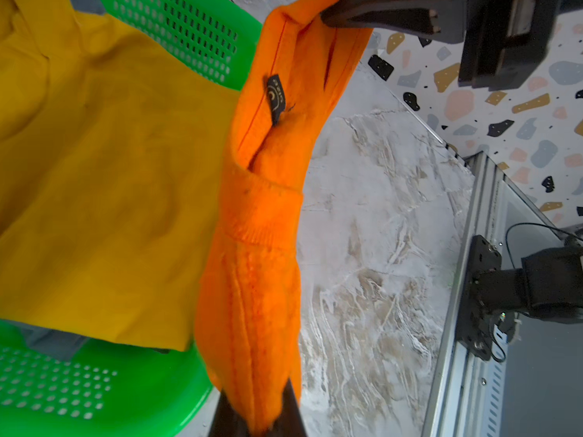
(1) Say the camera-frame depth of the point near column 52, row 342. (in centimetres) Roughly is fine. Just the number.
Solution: 18
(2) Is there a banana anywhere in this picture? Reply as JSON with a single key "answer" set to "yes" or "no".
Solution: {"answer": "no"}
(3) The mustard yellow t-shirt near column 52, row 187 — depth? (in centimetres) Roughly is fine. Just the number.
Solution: 17
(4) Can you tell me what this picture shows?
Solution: A bright orange piece of clothing is stretched between dark grippers above a marbled white surface, beside a green basket with yellow fabric in it.
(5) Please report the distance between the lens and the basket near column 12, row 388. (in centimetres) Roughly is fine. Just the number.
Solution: 14
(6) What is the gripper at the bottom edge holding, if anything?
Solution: An orange piece of clothing
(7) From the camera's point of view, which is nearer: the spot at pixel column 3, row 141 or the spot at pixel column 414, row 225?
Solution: spot at pixel column 3, row 141
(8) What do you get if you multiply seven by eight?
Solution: Fifty-six
